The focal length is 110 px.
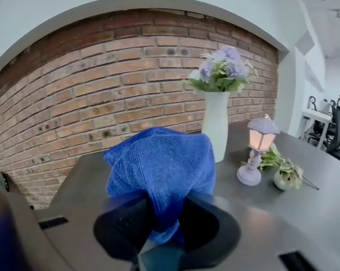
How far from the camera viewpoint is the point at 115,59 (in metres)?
0.40

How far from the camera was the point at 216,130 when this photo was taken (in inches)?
12.75

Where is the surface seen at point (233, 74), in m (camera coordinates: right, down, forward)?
(0.130, -0.125, 0.182)

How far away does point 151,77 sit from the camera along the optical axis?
479 millimetres

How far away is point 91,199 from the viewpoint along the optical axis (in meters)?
0.24

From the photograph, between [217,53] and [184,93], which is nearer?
[217,53]

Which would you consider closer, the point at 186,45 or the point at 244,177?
the point at 244,177

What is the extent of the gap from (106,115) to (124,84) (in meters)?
0.18

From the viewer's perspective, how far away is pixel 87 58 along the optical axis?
1.175ft

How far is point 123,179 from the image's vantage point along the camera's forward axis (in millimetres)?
96

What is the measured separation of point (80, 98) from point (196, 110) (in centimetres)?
62.2

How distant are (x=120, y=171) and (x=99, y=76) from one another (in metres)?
0.52

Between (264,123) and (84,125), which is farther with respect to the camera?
(84,125)

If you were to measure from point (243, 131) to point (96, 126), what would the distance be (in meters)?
0.83

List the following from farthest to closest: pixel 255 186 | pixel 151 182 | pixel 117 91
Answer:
pixel 117 91 → pixel 255 186 → pixel 151 182

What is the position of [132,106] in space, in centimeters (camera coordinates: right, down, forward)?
(-18.6, -14.4, 50.2)

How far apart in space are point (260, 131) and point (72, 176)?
649 mm

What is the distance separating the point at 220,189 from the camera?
0.26 m

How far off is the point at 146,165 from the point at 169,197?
0.111ft

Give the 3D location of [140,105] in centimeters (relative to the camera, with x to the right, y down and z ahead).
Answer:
(-14.6, -14.8, 51.2)

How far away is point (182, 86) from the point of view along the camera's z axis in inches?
21.15

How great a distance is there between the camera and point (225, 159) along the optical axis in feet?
1.21

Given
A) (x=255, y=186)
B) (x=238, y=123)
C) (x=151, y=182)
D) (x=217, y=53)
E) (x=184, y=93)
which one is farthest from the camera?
(x=238, y=123)
